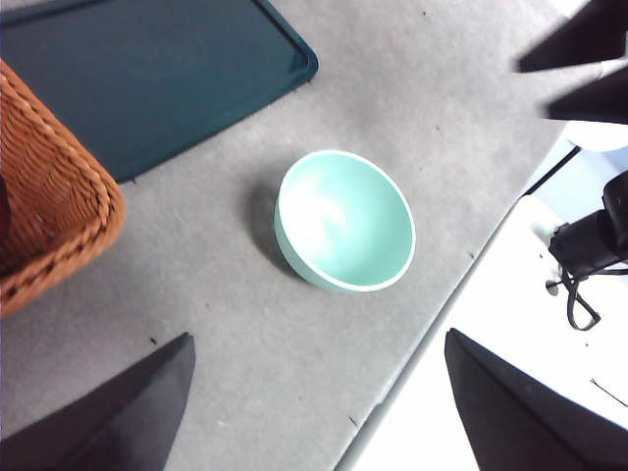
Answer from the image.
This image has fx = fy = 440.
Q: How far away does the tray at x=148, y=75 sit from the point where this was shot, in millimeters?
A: ~379 mm
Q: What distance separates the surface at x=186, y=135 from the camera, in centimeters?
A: ~37.1 cm
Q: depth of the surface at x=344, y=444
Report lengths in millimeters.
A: ~332 mm
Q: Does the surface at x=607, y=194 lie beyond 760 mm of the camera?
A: No
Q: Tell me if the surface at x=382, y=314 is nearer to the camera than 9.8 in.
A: No
